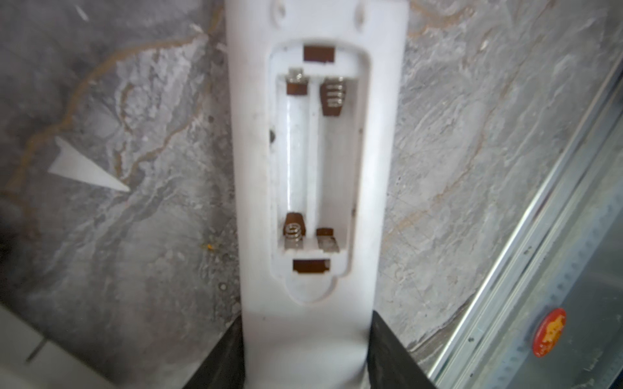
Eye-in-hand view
Between pixel (105, 118) and the remote at (316, 168), how far is it, in cm?
Answer: 6.3
Could you estimate how far the remote at (316, 168) is from the camera, in cm?
Answer: 7.0
Along the viewing direction, how far away is pixel (559, 140), in cm?
Answer: 14.3
Work out how far pixel (375, 258) is from the camera's viewpoint. (Unit: cm)
Answer: 7.2
Say whether pixel (92, 353) is located less than 5 centimetres from the camera that shot this.
Answer: No
distance from camera to pixel (175, 247), in cm?
Answer: 7.8
depth of pixel (105, 118)
(Unit: cm)
Answer: 6.3
Tell me how far into the scene pixel (122, 38) sits, measured from the camera. (Unit: cm)
Answer: 6.0
